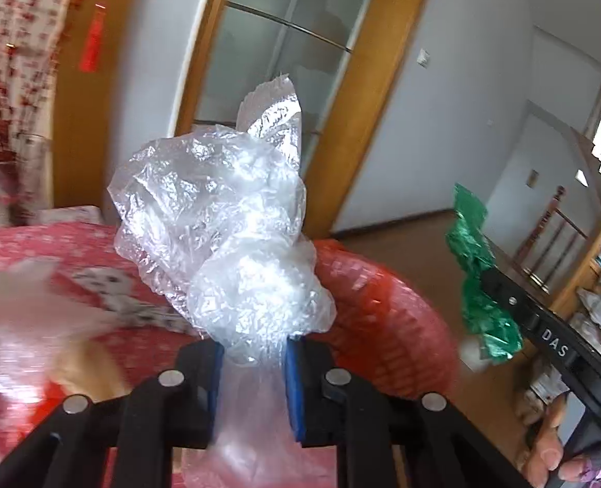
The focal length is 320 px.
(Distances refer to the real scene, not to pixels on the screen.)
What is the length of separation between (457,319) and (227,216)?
205.5 centimetres

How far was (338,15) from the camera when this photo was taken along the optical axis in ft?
4.130

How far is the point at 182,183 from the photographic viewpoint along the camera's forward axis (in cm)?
11.2

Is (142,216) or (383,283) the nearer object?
(142,216)

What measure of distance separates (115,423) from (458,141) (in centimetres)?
292.6

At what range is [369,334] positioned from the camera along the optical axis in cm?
50.5

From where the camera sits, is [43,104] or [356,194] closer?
[43,104]

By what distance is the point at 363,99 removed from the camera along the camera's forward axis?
4.759ft

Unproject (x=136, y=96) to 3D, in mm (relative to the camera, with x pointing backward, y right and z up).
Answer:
(-693, -422, 397)

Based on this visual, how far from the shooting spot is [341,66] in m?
1.483

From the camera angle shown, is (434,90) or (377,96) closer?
(377,96)

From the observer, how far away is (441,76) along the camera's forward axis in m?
1.647

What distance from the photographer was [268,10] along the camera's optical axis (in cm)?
104.5

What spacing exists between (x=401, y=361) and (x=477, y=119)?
2.858 m

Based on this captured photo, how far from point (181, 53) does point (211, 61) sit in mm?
406

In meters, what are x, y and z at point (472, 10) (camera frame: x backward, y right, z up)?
(-1.446, 1.226, 1.514)

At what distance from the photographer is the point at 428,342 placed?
42.1 centimetres

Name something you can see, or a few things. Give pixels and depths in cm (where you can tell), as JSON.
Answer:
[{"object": "green bag", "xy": [473, 278], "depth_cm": 22.8}, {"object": "red trash basket", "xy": [380, 316], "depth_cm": 49.2}, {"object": "crumpled clear plastic bag", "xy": [225, 234]}]
